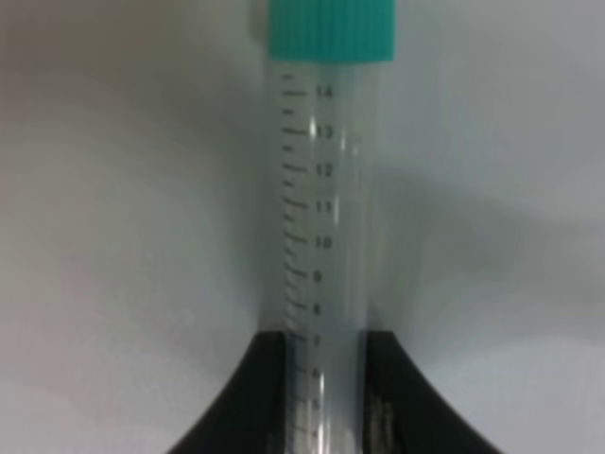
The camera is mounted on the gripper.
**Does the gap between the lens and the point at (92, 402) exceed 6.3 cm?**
Yes.

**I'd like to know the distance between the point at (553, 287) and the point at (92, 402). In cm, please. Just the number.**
9.2

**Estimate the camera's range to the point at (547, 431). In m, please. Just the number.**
0.117

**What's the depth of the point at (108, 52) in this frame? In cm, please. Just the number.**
10.0

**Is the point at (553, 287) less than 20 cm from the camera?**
Yes.

